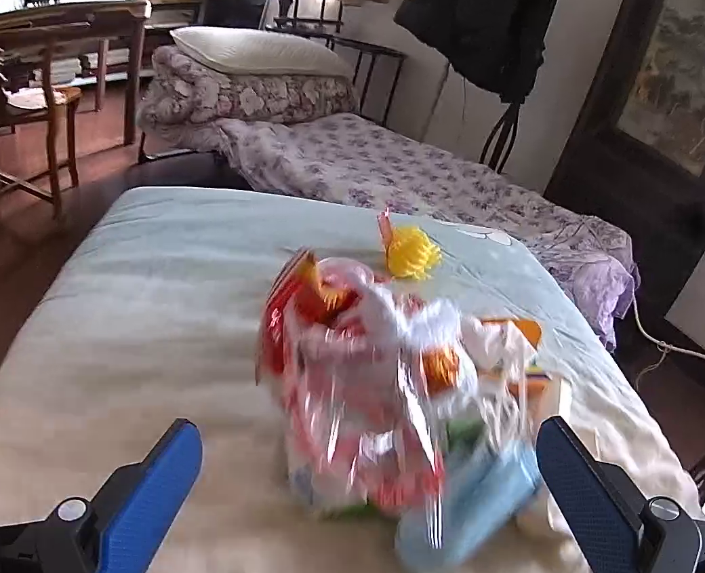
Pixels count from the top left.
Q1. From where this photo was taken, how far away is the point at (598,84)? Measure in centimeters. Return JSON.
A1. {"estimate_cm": 105.5}

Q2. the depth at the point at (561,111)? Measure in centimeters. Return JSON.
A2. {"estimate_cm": 125.7}

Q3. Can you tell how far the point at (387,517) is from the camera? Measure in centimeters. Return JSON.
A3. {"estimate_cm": 16.1}

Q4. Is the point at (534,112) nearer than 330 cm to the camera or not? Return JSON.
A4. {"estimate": true}

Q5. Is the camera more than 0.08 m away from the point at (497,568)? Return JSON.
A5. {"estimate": true}

